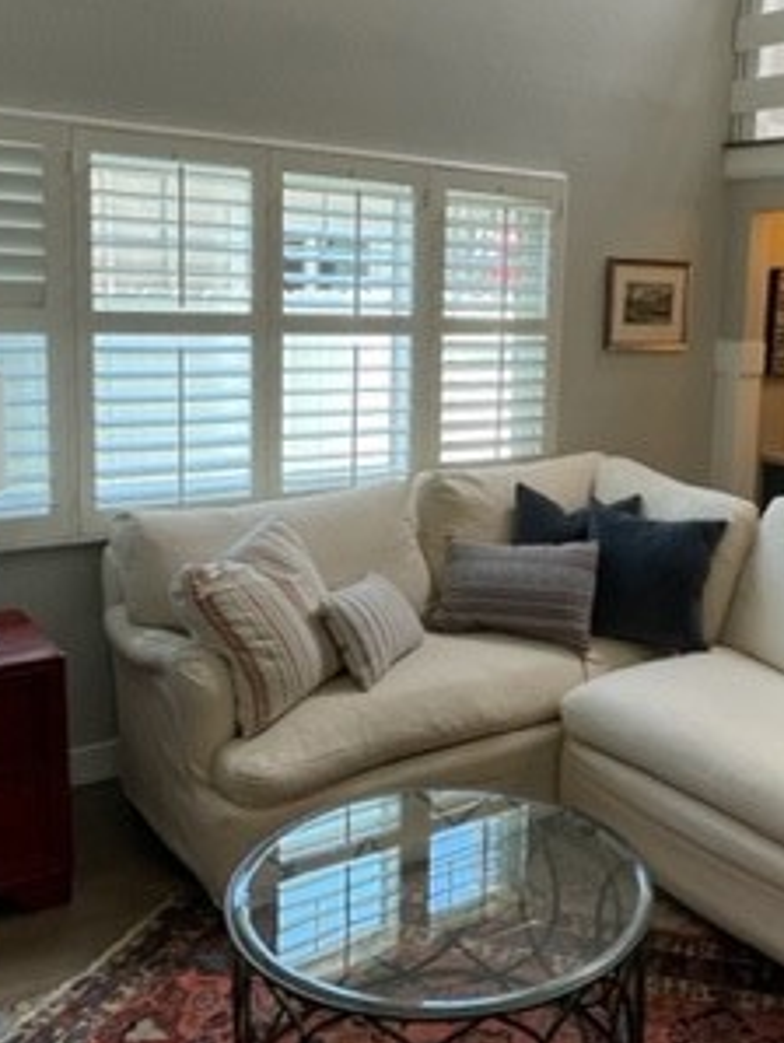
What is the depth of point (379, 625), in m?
3.151
